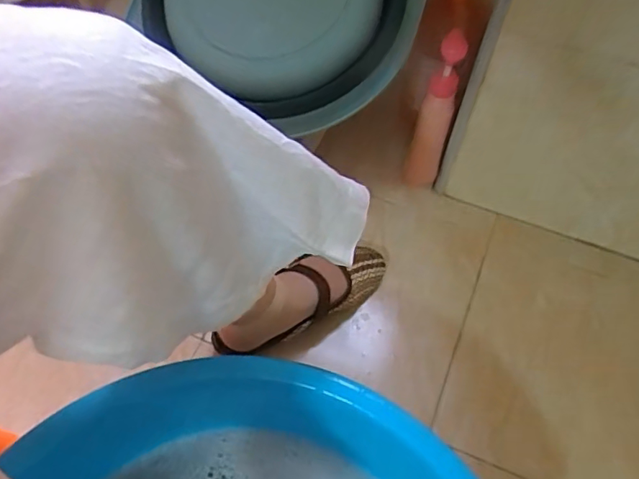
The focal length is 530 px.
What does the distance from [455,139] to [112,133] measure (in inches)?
23.23

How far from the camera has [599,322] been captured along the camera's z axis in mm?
715

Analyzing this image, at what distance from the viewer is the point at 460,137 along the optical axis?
2.438 feet

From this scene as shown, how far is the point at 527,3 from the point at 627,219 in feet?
1.095

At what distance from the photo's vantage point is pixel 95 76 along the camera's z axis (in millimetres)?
236

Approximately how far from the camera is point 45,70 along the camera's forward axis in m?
0.229

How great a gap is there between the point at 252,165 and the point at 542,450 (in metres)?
0.503

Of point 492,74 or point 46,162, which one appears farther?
point 492,74

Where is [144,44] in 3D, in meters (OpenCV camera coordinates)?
(-0.084, -0.094, 0.256)

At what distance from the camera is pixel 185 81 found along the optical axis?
0.866ft

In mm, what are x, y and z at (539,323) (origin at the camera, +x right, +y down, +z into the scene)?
(292, 111, 707)

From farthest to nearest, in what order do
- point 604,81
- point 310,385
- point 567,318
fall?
point 567,318 → point 604,81 → point 310,385

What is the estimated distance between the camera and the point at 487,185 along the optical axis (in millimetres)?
769

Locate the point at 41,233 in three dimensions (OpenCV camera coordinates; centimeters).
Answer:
(-13.0, -0.3, 24.9)

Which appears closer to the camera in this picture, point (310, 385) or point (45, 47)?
point (45, 47)

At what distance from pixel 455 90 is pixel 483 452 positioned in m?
0.440

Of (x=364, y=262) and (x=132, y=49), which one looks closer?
(x=132, y=49)

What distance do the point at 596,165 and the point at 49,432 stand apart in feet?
2.178

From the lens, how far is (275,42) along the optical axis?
2.384ft

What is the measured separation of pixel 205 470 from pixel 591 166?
1.874 feet

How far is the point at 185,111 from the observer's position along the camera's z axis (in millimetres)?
273

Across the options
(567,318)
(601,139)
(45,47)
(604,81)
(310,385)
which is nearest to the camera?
(45,47)

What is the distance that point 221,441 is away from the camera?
541 millimetres
